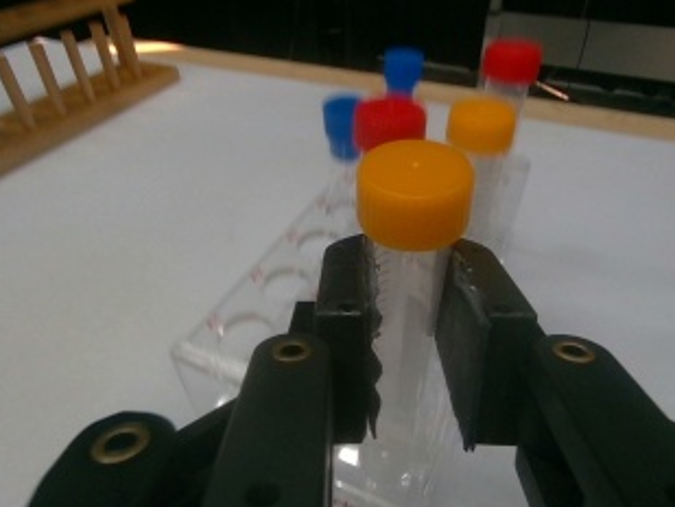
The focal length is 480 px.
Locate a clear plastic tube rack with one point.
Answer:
(256, 320)

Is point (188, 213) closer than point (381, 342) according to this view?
No

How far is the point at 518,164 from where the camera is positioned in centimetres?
21.4

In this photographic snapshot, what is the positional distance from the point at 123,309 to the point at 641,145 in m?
0.394

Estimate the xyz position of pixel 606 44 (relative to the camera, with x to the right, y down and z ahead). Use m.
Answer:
(0.845, -0.656, 1.449)

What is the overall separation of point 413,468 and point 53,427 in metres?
0.167

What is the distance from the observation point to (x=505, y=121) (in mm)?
142

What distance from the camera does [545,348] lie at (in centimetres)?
7.0

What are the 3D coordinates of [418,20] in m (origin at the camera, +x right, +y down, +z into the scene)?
(0.359, -1.029, 2.078)

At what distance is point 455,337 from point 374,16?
2084 millimetres

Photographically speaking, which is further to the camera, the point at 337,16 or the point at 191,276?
the point at 337,16

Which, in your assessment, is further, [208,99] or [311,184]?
[208,99]

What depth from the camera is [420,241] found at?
2.83 inches

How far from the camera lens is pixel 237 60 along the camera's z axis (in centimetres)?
60.4

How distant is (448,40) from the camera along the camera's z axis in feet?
6.880

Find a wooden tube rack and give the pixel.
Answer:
(29, 95)

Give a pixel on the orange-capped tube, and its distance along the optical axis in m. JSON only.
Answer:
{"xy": [413, 223], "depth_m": 0.069}

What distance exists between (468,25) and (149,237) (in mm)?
2100

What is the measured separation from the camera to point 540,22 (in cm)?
150.4

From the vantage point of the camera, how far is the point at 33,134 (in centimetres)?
38.0
